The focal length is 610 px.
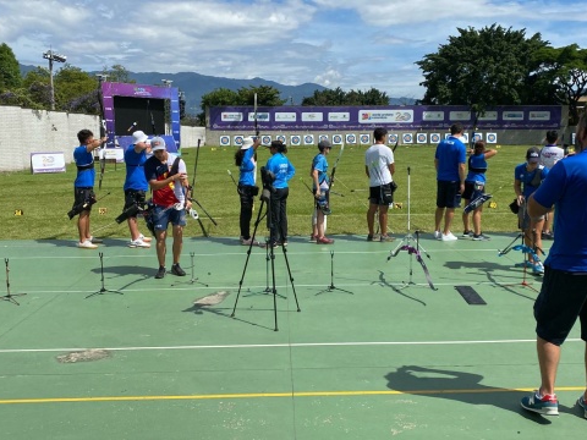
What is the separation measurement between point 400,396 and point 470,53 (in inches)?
2582

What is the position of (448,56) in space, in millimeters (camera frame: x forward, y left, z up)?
(66210, -16925, 17863)

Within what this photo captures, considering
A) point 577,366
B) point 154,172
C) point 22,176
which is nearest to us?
point 577,366

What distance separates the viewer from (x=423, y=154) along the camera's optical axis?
1681 inches

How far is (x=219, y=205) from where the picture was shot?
645 inches

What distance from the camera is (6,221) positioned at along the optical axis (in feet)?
45.5

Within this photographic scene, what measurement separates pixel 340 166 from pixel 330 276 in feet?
78.5

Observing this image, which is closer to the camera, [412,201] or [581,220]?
[581,220]

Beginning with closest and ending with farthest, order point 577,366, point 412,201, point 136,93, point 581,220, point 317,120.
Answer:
point 581,220
point 577,366
point 412,201
point 136,93
point 317,120

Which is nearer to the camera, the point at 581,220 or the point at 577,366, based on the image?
the point at 581,220

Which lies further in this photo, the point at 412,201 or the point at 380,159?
the point at 412,201

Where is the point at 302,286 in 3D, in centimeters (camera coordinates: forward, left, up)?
(784, -12, -86)

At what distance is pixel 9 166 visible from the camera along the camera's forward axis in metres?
31.9

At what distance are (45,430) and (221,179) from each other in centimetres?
2141

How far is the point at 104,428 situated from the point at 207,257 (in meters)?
5.74

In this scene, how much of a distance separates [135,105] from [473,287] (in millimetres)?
35424

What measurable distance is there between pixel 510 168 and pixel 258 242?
21848mm

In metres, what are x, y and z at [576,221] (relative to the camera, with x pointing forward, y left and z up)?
(3.85, -1.80, -0.01)

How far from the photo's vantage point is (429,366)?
200 inches

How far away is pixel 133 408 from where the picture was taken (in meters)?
4.37

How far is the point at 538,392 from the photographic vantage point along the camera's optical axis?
413cm

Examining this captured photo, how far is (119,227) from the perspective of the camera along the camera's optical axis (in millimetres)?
12913

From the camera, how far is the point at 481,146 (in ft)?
34.9
